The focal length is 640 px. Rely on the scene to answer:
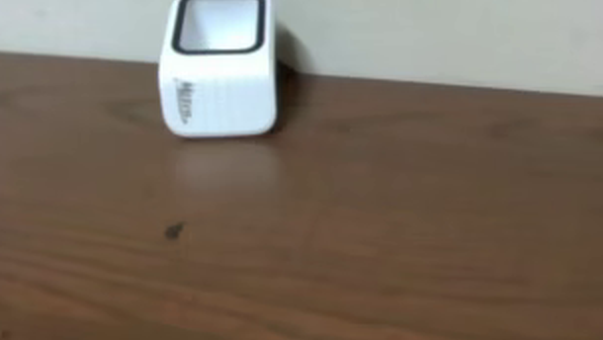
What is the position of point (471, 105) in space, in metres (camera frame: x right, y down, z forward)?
(0.150, -0.057, 0.551)

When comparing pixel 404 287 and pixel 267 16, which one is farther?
pixel 267 16

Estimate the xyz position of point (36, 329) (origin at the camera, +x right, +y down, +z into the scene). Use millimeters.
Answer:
(-134, 82, 355)

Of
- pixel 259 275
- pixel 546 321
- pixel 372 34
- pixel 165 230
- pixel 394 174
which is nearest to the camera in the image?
pixel 546 321

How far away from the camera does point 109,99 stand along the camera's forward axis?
60.0cm

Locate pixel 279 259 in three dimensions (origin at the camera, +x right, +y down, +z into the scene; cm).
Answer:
(-1.1, 5.3, 38.7)

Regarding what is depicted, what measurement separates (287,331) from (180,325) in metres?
0.056

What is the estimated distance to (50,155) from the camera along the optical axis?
1.703ft

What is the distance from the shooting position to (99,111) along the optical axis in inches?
22.88

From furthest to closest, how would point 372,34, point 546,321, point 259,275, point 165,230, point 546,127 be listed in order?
point 372,34 → point 546,127 → point 165,230 → point 259,275 → point 546,321

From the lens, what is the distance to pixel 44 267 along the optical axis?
0.399m

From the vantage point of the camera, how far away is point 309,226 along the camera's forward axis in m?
0.415

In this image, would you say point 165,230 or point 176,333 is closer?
point 176,333

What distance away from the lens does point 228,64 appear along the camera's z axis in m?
0.497

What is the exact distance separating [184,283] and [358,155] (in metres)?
0.175

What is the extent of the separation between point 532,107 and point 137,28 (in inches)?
15.30

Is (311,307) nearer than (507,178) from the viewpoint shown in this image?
Yes

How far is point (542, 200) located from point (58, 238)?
0.312 m

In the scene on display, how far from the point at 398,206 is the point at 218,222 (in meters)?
0.117

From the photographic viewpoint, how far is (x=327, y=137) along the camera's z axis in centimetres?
51.5

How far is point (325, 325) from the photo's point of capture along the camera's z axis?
0.337 meters

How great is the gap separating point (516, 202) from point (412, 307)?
12.7 centimetres

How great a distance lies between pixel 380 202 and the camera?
431 mm
